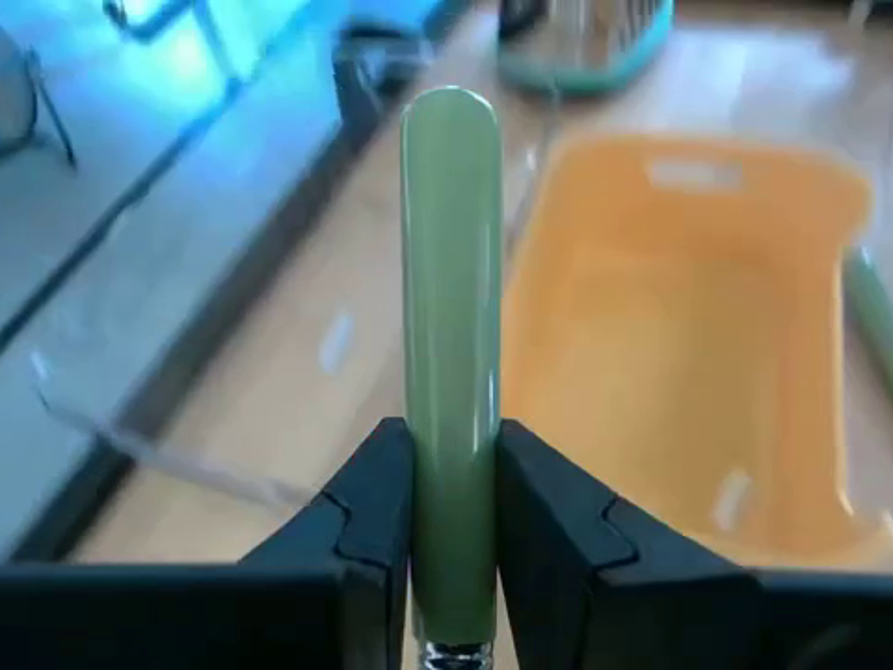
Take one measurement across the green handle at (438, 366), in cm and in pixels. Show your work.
True span ≈ 1.4 cm
Opposite edges: (406, 366), (497, 366)
Span in pixels = 497 - 406 = 91 px
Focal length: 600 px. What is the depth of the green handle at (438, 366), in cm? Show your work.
Depth = focal length · true span / span in pixels = 600 · 1.4 / 91 = 9.2 cm
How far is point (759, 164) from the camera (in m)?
0.298
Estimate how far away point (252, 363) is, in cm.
36.3
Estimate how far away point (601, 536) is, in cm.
6.5
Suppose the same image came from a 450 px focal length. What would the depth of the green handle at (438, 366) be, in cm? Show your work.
Depth = focal length · true span / span in pixels = 450 · 1.4 / 91 = 6.9 cm
